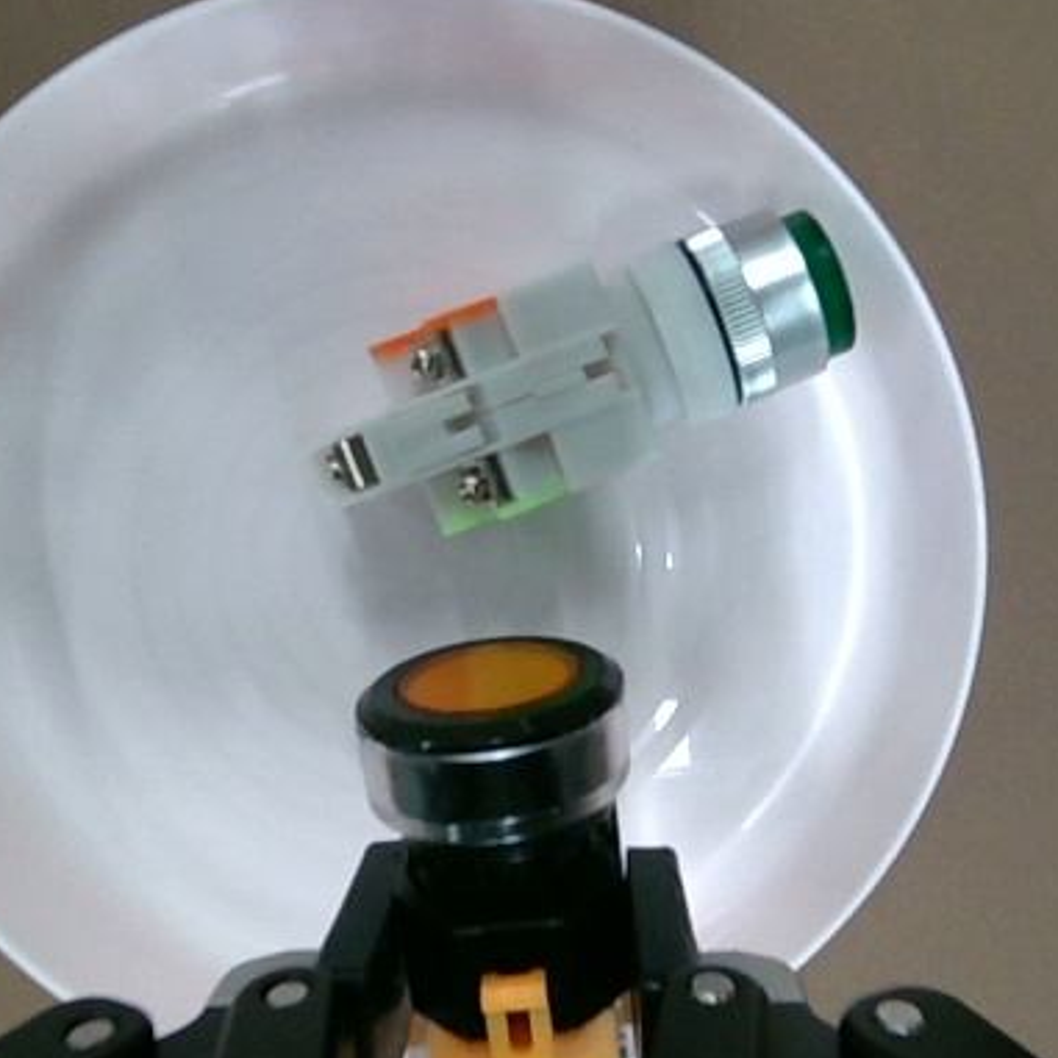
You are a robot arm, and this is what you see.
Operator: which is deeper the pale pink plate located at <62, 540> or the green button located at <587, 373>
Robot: The pale pink plate
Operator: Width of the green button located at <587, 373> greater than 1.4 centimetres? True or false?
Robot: True
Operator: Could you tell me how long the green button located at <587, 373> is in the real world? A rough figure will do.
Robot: 8 centimetres
